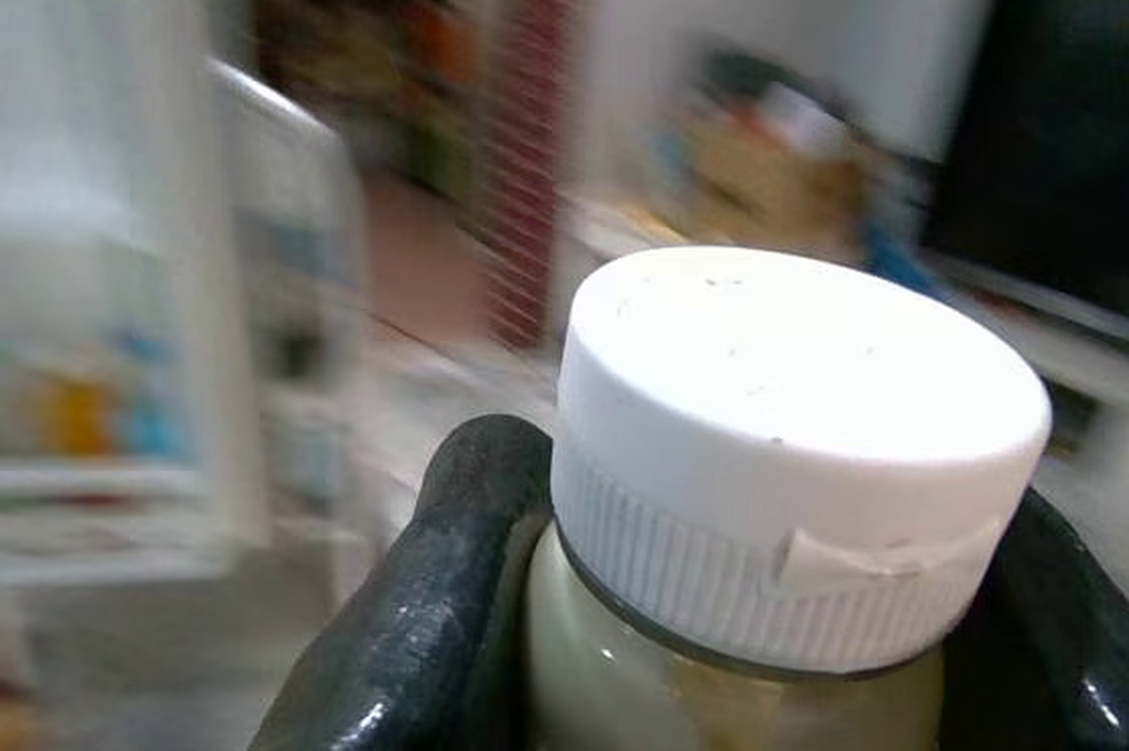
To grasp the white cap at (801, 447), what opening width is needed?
3.5 cm
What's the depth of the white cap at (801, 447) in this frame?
5.5 cm
